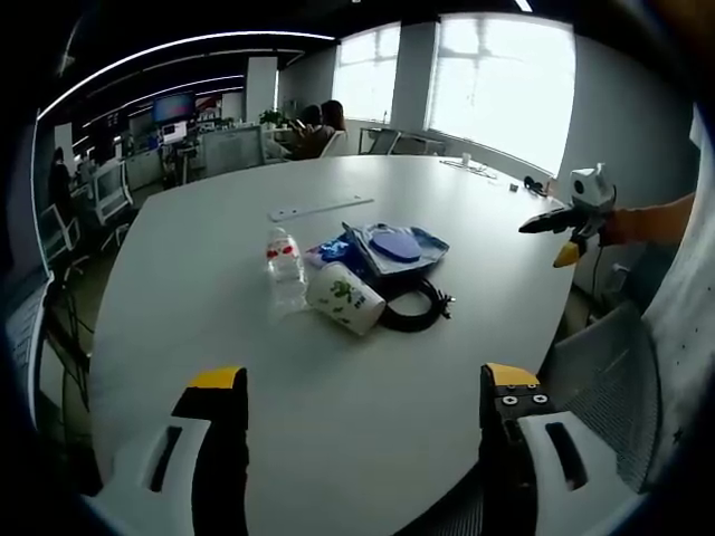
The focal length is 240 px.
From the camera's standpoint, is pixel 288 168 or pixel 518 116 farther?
pixel 518 116

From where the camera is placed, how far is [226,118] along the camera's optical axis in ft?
13.924

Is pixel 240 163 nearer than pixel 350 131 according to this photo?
Yes

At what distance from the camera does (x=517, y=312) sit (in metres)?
0.345

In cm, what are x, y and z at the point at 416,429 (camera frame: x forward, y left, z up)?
(19.5, -5.3, -16.6)

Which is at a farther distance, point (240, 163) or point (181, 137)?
point (181, 137)

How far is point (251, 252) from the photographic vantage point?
0.413 meters

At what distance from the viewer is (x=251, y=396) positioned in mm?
204

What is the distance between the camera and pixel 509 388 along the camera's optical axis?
76mm

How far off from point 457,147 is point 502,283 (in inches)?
101.60

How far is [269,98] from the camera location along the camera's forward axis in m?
4.302

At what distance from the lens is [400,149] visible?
2613mm

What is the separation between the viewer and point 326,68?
3635mm

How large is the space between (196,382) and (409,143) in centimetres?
286.6

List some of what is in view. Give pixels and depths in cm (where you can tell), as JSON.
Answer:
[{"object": "coiled black cable", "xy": [413, 306]}, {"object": "red label", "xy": [287, 250], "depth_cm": 33.3}, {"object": "round blue disc", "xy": [396, 243], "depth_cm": 40.8}, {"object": "large white oval tabletop", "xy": [223, 268], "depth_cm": 36.8}]

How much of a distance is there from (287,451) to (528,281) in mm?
522

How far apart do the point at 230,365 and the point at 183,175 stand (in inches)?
132.67

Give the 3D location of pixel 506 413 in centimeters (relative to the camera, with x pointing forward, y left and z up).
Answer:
(6.2, -5.2, -5.4)
